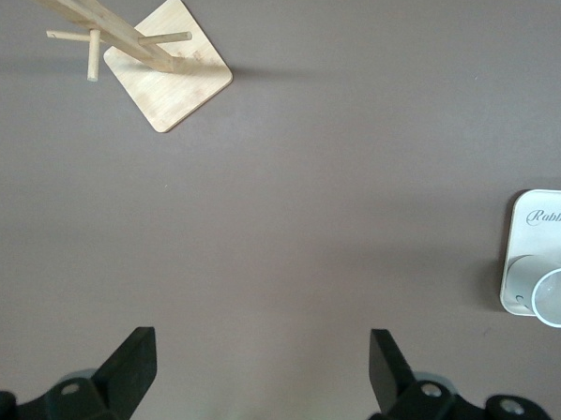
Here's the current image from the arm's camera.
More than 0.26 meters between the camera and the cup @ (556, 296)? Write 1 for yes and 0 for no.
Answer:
1
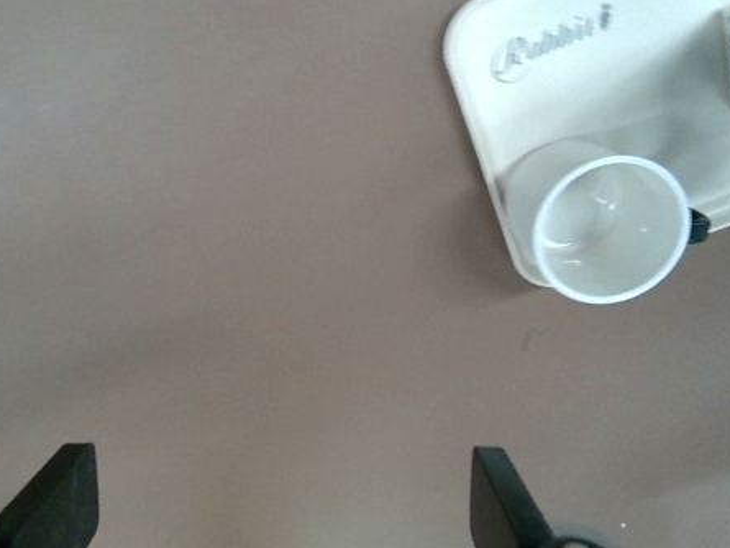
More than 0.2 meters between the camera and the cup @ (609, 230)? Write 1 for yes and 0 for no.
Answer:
1
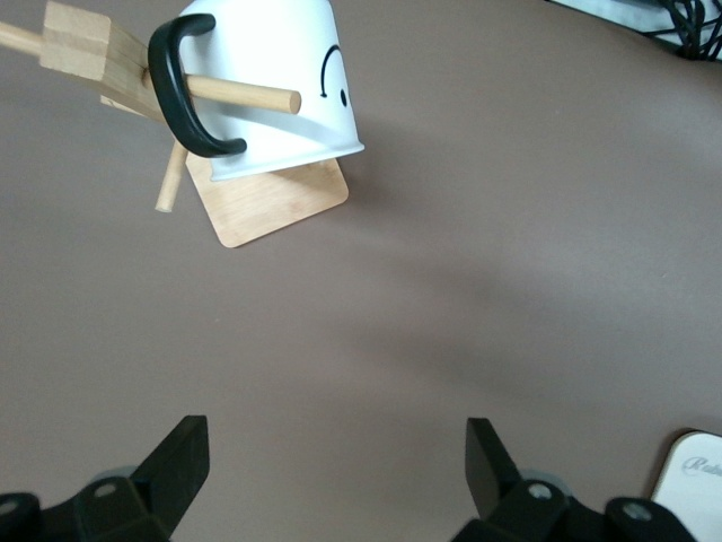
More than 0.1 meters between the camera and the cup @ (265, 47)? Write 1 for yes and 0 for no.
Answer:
1
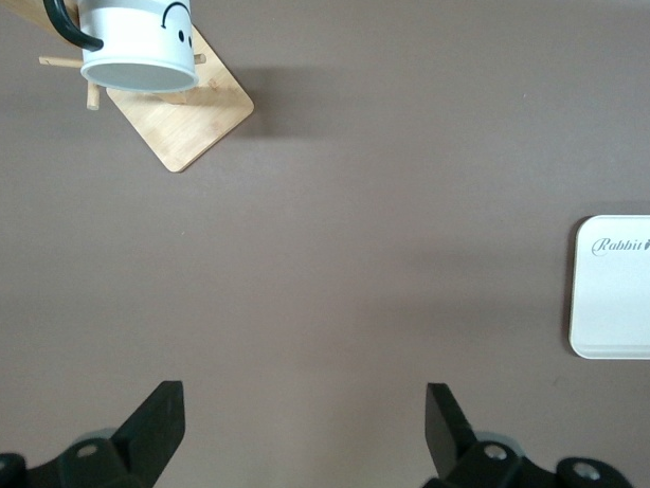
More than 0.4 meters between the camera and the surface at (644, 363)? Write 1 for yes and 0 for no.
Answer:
1
